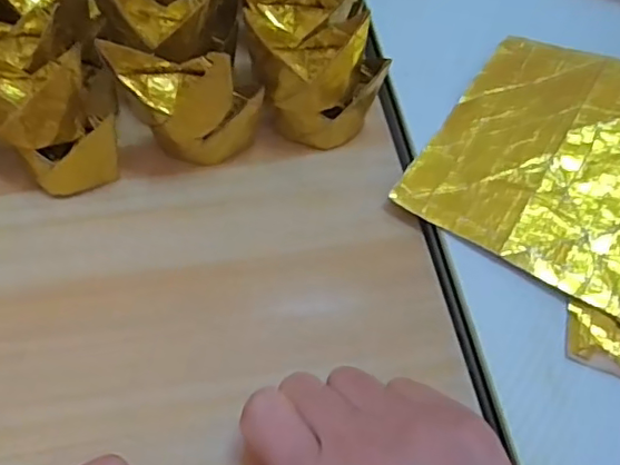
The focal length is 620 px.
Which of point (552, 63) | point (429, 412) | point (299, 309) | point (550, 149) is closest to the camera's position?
point (429, 412)

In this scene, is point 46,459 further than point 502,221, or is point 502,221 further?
point 502,221

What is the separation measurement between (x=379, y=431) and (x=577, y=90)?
20.7 centimetres

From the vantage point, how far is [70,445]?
9.36 inches

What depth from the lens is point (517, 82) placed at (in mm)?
336

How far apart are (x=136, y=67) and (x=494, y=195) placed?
177 mm

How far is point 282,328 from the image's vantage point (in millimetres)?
272

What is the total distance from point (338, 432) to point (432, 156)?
15.6 centimetres

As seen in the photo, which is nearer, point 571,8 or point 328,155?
point 328,155

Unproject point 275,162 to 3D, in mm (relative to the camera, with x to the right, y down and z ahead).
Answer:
(-18, -35, 318)

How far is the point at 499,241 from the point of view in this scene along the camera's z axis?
0.945ft

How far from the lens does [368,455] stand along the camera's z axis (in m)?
0.208

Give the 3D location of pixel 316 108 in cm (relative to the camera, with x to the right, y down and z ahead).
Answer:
(0.3, -6.0, 30.4)

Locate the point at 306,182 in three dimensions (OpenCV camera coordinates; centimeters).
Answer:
(-0.2, -2.4, 31.2)

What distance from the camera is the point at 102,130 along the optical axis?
10.76 inches

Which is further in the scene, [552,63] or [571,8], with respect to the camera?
[571,8]

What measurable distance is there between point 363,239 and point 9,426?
0.173 meters

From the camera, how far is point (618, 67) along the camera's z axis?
32.7cm

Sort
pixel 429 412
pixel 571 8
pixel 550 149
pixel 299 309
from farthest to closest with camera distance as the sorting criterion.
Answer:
pixel 571 8 > pixel 550 149 > pixel 299 309 > pixel 429 412

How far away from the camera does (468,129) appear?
32.4 centimetres

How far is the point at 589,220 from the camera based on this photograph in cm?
29.0

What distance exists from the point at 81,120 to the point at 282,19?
0.114 m
